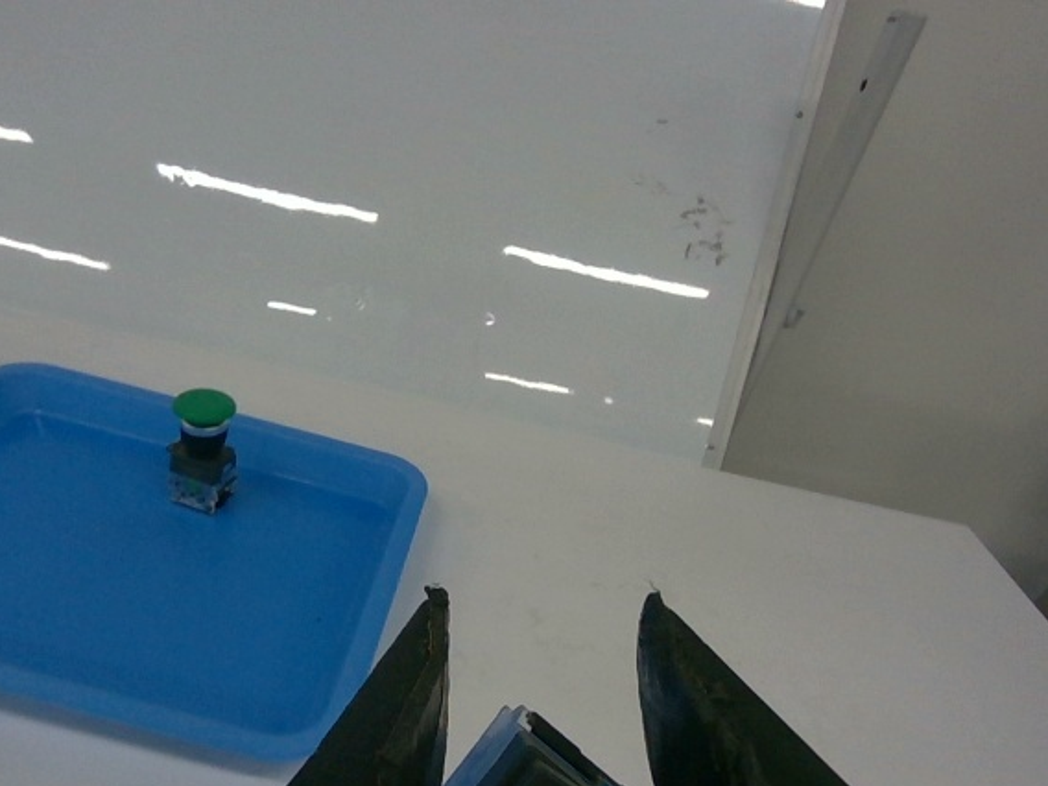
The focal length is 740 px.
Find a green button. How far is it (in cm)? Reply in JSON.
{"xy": [205, 406], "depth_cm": 46.3}
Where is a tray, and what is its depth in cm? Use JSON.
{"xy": [45, 576], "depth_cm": 42.1}
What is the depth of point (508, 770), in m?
0.095
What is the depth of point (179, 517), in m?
0.484
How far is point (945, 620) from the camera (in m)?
0.592
